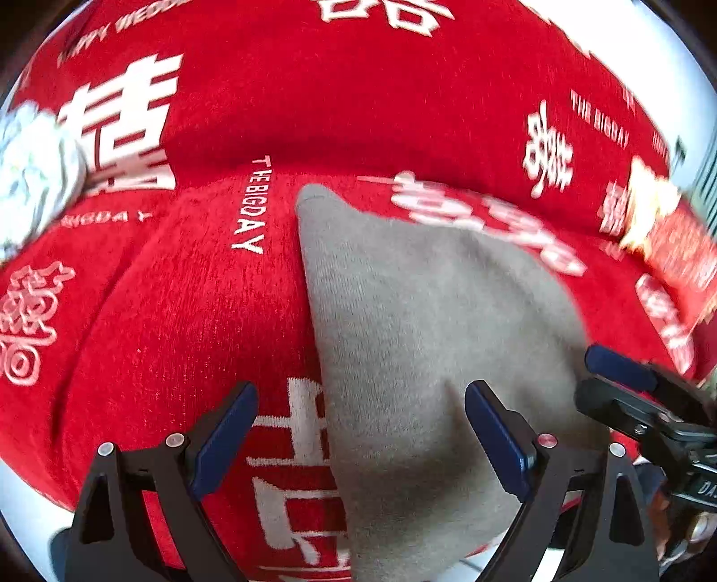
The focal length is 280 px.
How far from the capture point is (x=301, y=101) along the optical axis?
0.32m

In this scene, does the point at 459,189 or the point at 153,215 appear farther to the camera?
the point at 459,189

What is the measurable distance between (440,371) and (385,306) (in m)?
0.05

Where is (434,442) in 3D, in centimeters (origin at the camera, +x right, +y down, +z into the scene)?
(3.6, 6.8, 12.1)

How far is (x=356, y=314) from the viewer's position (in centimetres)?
16.2

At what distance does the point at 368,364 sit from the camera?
0.14 m

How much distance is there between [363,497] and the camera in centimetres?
10.8

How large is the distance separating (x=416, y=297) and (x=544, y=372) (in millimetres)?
105

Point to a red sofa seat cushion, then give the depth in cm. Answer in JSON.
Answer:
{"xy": [179, 314], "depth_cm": 20.3}

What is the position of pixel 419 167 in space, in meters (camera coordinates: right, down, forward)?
(0.100, -0.234, 0.420)

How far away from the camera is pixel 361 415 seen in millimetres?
130

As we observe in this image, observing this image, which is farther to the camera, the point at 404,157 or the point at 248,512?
the point at 404,157

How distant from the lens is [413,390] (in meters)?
0.14

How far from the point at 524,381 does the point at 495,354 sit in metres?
0.03

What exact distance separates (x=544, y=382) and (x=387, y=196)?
348 millimetres

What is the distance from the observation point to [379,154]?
0.40 metres

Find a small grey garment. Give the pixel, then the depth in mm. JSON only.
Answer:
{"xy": [417, 323], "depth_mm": 162}

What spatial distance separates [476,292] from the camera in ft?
0.63

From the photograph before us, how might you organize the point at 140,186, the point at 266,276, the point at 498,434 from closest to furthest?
the point at 498,434 < the point at 266,276 < the point at 140,186
